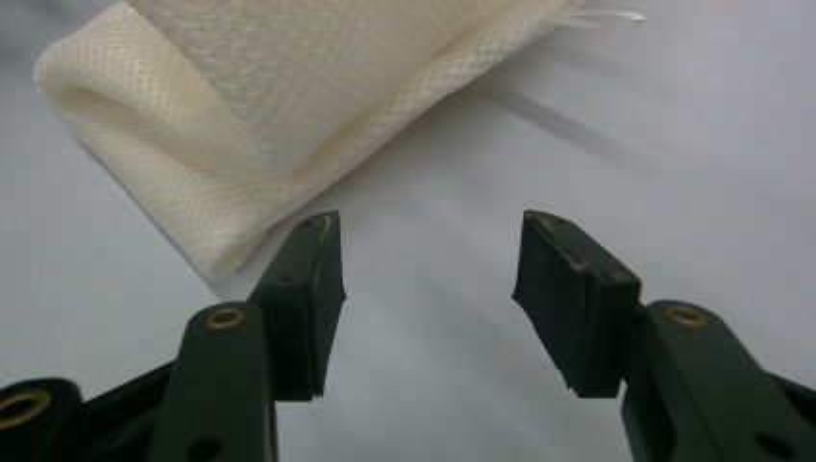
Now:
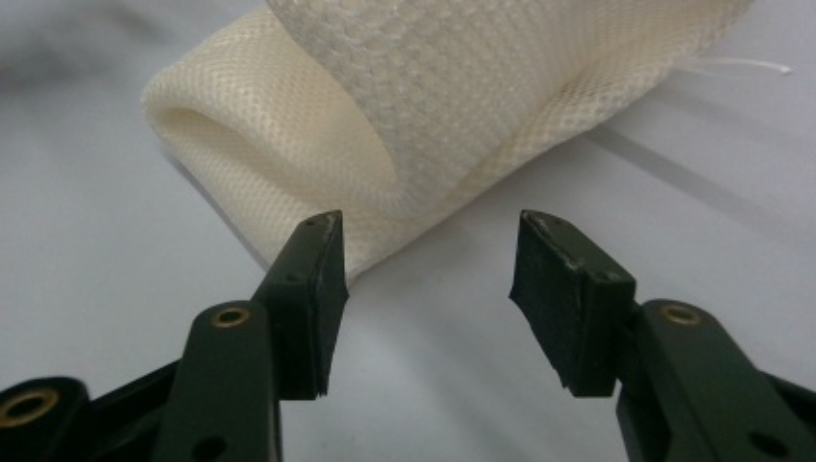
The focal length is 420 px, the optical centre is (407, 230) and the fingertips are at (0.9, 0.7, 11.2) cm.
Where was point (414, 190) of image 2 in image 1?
[276, 158]
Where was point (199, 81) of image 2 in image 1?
[83, 55]
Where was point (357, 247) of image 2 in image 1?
[244, 210]
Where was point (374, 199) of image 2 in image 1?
[254, 164]
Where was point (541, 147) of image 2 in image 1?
[420, 103]
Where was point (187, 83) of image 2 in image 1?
[72, 58]
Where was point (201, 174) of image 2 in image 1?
[103, 152]
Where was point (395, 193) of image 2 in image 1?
[259, 163]
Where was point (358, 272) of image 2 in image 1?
[253, 236]
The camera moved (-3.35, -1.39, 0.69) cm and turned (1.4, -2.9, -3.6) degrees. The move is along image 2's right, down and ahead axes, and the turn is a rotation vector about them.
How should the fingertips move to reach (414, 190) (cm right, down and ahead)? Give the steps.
Match in image 1: (276, 158)
Lens distortion: small
Without the rotation = (276, 158) rotated by (-1.4, 2.9, 3.6) degrees = (304, 162)
Parallax in x = 304 - 414 = -110 px
Pixels from centre = 304 - 407 = -103 px
Depth = (focal length × move right - pixels from centre × move ahead) / parallax = (420 × (-3.35) - (-103) × 0.69) / (-110) = (-1407 - (-71.07)) / (-110) = -1335.93 / (-110) = 12.1 cm
Right of the camera = (x - centre x) × depth / focal length = (414 - 407) × 12.1 / 420 = 0.2 cm
Down from the camera = (y - centre y) × depth / focal length = (190 - 230) × 12.1 / 420 = -1.2 cm
Offset = (right, down, depth) - fingertips = (0.2, -1.2, 12.1) - (0.9, 0.7, 11.2) = (-0.7, -1.9, 0.9) cm
Between the fingers? maybe
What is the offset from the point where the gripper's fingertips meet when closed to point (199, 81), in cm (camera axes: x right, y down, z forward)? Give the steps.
Match in image 1: (83, 55)
Lens distortion: small
Without the rotation = (83, 55) rotated by (-1.4, 2.9, 3.6) degrees = (129, 55)
Parallax in x = 129 - 199 = -70 px
Pixels from centre = 129 - 407 = -278 px
Depth = (focal length × move right - pixels from centre × move ahead) / parallax = (420 × (-3.35) - (-278) × 0.69) / (-70) = (-1407 - (-191.82)) / (-70) = -1215.18 / (-70) = 17.4 cm
Right of the camera = (x - centre x) × depth / focal length = (199 - 407) × 17.4 / 420 = -8.6 cm
Down from the camera = (y - centre y) × depth / focal length = (81 - 230) × 17.4 / 420 = -6.2 cm
Offset = (right, down, depth) - fingertips = (-8.6, -6.2, 17.4) - (0.9, 0.7, 11.2) = (-9.5, -6.9, 6.2) cm
Between the fingers? no
